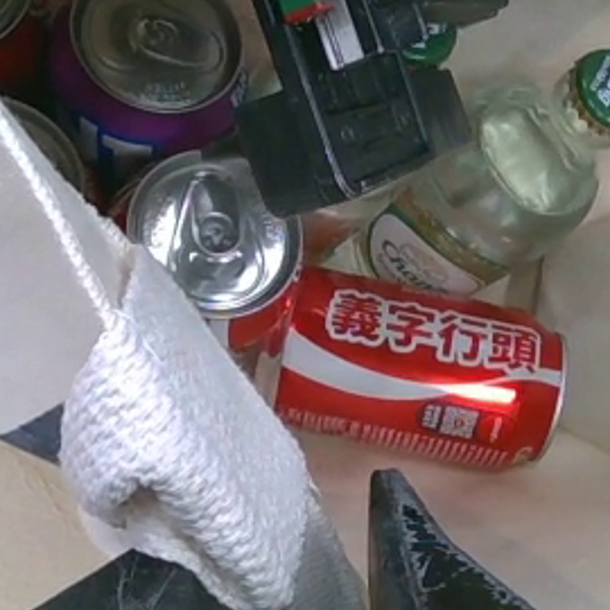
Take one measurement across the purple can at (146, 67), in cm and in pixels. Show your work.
Real size ≈ 6.2 cm
Edge pixels: (67, 109), (235, 21)
Size in the image = √((235 - 67)² + (109 - 21)²) = 190 px
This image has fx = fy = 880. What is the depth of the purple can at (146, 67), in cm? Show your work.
Depth = focal length · real size / size in the image = 880 · 6.2 / 190 = 28.7 cm
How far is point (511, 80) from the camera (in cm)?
31.7
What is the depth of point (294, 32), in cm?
14.8
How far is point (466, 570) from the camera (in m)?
0.099
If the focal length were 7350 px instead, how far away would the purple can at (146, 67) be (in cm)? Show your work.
Depth = focal length · real size / size in the image = 7350 · 6.2 / 190 = 239.8 cm
